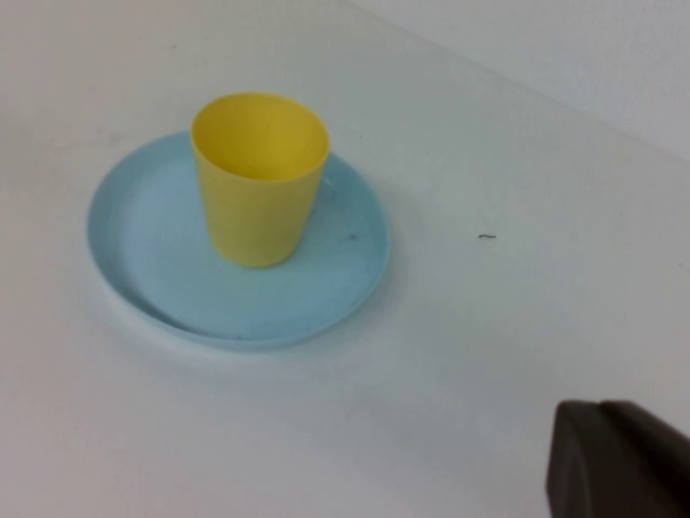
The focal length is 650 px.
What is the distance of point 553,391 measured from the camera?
1.281ft

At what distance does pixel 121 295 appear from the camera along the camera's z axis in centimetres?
37.3

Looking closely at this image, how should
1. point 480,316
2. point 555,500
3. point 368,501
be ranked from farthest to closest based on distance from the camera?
1. point 480,316
2. point 368,501
3. point 555,500

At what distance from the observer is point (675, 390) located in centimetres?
40.5

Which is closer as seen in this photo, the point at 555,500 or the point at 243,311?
the point at 555,500

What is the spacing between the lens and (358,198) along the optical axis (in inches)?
17.99

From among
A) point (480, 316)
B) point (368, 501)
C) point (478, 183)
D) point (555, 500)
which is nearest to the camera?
point (555, 500)

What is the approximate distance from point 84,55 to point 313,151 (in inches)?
9.81

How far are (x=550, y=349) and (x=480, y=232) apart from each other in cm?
9.7

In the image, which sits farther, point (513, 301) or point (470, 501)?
point (513, 301)

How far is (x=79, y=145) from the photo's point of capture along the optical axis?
45.3 centimetres

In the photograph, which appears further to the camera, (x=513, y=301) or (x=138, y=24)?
(x=138, y=24)

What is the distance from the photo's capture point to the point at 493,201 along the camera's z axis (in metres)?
0.483

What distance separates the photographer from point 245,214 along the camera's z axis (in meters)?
0.363

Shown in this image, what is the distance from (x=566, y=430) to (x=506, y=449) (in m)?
0.273

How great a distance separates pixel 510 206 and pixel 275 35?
0.257 metres

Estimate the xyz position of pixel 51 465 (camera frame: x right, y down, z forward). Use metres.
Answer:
(-0.138, 0.097, 0.319)

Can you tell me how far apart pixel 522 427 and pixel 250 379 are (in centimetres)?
15.6

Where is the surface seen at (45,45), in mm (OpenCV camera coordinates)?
(-227, -173, 514)

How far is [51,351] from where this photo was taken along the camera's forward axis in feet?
1.166

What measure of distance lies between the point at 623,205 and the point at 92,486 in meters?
0.414

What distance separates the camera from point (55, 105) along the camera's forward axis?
1.556 ft

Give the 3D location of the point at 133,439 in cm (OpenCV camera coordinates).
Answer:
(-10.3, 8.8, 33.3)
